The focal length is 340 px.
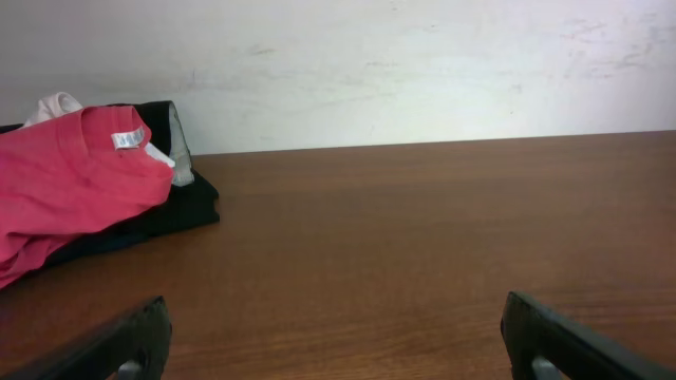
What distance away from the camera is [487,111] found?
0.640 m

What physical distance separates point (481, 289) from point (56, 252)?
43.6 centimetres

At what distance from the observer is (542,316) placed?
7.8 cm

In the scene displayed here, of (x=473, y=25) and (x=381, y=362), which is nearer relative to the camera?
(x=381, y=362)

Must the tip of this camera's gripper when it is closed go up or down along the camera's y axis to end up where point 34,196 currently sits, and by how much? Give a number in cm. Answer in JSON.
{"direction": "up", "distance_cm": 2.8}

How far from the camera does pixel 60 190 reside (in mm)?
334

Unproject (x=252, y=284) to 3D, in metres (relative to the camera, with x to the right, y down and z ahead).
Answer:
(-0.087, 0.094, 0.343)

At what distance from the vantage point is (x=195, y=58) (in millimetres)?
547

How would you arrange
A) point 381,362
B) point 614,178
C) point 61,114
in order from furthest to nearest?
1. point 614,178
2. point 61,114
3. point 381,362

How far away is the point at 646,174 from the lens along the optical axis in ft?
1.761

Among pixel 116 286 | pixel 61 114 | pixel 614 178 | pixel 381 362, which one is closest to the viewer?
pixel 381 362

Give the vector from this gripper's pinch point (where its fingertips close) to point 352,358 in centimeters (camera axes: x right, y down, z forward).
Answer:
(1.1, 9.9, 17.6)

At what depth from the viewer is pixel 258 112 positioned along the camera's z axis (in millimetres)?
597

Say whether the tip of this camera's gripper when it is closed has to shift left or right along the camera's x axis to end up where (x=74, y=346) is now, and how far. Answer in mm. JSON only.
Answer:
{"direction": "left", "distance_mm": 50}

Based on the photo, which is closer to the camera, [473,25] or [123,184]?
[123,184]

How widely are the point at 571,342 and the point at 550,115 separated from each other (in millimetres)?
715

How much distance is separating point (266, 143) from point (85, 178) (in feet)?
1.030

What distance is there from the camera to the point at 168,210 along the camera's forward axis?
0.416 meters

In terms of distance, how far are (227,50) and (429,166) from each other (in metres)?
0.377

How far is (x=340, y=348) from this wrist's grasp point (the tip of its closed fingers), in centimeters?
20.7

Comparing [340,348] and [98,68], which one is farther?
[98,68]

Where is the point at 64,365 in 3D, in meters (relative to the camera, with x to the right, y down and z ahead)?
(-0.049, 0.031, 0.060)

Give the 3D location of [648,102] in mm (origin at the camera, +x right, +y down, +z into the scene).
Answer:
(608, -174, 669)

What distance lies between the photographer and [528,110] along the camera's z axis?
648 mm

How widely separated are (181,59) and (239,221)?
0.297 metres

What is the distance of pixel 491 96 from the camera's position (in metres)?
0.628

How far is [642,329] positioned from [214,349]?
1.189 ft
